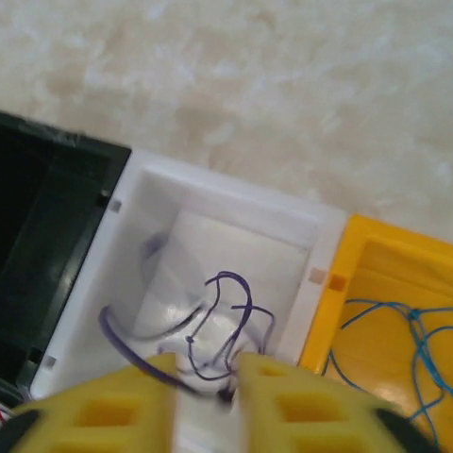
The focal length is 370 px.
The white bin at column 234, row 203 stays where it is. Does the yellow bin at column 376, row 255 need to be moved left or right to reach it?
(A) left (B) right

(A) left

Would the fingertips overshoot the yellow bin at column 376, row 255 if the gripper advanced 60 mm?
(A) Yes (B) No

(B) No

